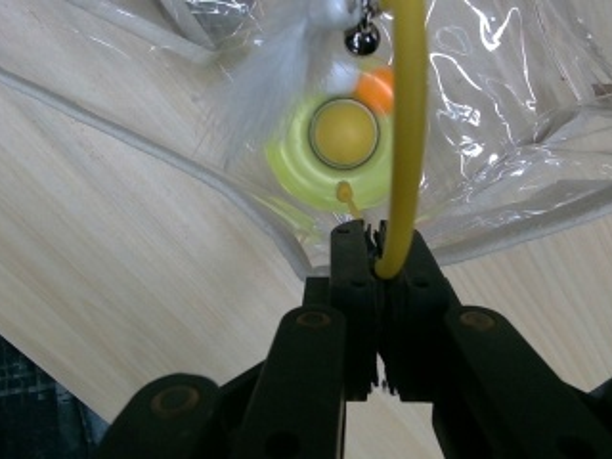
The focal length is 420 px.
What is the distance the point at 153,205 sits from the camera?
0.30 metres

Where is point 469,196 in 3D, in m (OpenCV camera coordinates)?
(0.122, -0.025, 0.301)

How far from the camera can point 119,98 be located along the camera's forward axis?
0.28 m

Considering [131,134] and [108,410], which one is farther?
[108,410]

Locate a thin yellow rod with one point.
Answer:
(404, 123)

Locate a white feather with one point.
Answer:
(266, 77)

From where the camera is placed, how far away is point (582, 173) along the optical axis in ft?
0.98

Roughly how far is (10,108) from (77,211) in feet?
0.24

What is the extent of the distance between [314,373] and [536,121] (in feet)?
0.98

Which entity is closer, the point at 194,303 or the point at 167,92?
the point at 167,92

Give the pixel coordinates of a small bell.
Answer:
(358, 37)

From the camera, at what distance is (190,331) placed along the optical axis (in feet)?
1.08

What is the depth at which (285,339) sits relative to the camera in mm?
69

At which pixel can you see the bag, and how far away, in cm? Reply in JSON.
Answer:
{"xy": [523, 115], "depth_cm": 28.7}

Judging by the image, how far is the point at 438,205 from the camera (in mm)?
302

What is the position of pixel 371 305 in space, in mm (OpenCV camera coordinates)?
(13, 15, 81)

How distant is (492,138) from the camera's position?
291mm

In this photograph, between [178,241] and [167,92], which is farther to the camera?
[178,241]

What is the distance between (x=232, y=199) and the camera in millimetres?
298

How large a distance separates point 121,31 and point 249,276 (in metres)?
0.18

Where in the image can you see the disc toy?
[337, 152]

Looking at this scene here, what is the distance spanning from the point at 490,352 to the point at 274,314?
0.27 metres
